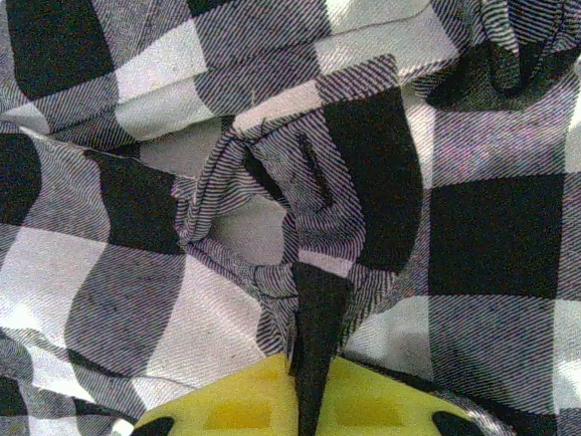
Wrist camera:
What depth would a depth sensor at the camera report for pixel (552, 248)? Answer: 120 millimeters.
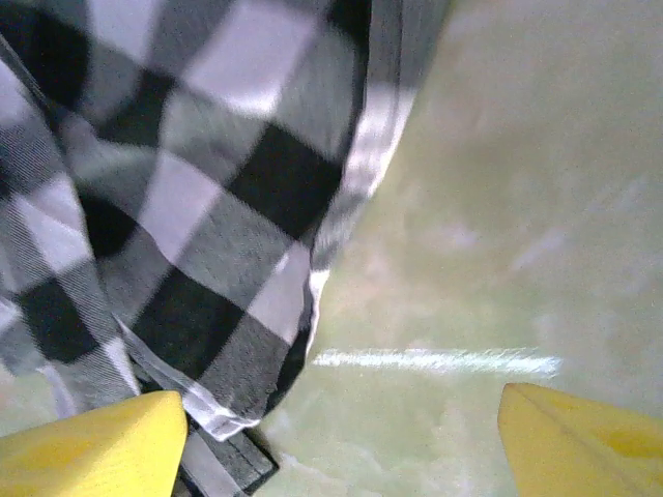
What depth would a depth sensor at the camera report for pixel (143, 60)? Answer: 173 millimeters.
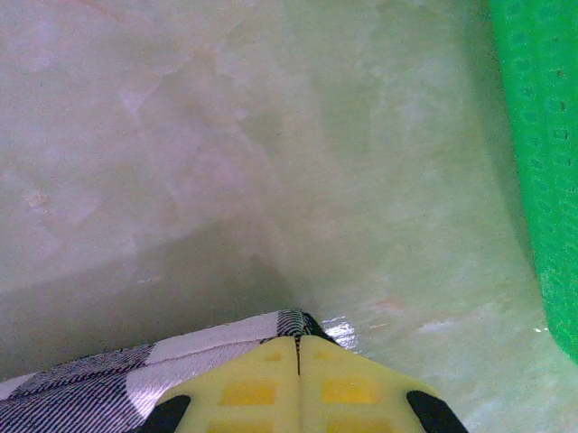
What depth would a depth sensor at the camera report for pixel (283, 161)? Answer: 113 millimeters.
